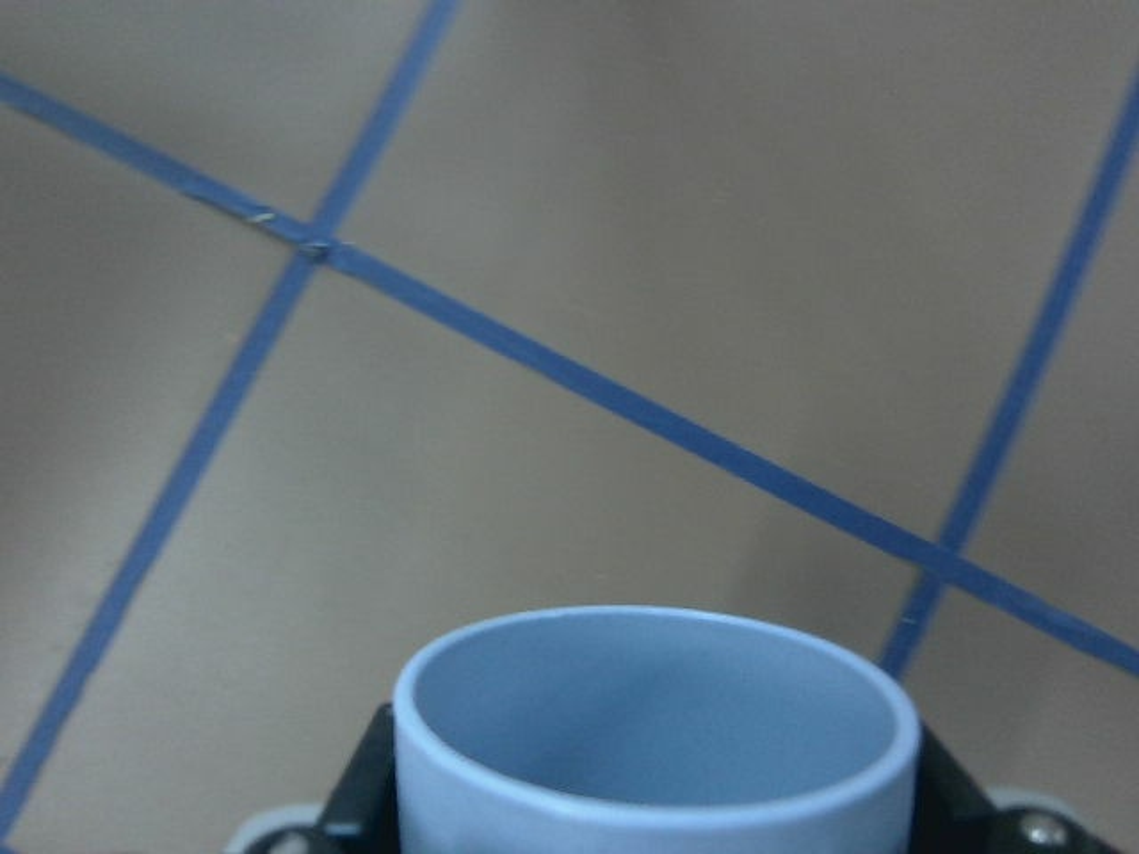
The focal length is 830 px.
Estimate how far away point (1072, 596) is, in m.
0.283
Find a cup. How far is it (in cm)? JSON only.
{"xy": [607, 728], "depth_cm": 17.0}
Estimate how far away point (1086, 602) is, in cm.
28.2
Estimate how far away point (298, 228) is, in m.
0.294
